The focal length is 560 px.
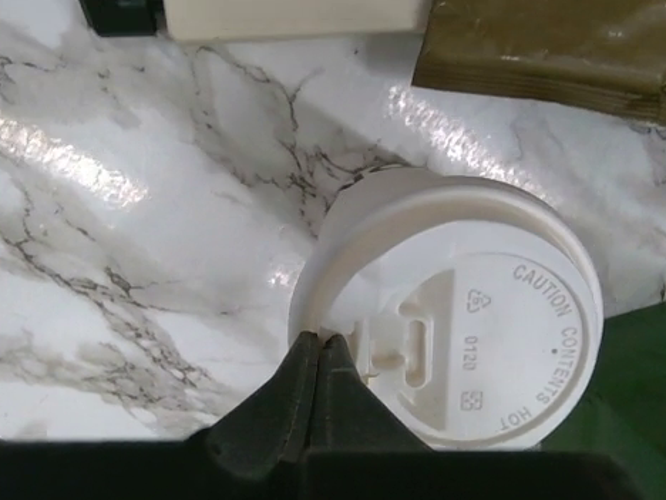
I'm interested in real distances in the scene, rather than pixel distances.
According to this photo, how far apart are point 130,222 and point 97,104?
1.94 inches

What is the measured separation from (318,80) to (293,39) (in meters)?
0.03

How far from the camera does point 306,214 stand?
25.3cm

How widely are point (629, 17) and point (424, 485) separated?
21.7cm

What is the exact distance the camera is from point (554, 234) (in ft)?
0.48

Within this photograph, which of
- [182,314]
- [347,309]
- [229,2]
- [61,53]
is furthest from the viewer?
[182,314]

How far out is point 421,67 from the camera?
0.21 metres

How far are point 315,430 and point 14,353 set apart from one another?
8.73 inches

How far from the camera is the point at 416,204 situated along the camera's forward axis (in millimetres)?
143

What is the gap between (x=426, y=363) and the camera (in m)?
0.15

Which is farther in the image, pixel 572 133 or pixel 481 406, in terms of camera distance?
pixel 572 133

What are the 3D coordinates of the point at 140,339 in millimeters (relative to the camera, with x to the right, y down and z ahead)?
(-90, 42, 260)

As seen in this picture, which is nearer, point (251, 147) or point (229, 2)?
point (229, 2)

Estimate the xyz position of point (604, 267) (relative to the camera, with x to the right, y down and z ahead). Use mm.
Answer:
(143, 9, 289)

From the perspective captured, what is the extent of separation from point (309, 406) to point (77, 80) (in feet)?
0.60

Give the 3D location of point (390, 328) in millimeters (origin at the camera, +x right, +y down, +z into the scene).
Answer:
(15, 21, 146)

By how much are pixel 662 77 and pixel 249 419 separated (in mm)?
201

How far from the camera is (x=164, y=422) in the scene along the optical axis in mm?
276

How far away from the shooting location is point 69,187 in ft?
0.77

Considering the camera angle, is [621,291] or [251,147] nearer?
[251,147]

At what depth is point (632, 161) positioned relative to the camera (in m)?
0.27

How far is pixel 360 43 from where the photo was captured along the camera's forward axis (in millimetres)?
234

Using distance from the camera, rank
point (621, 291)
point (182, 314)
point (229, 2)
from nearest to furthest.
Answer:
1. point (229, 2)
2. point (182, 314)
3. point (621, 291)
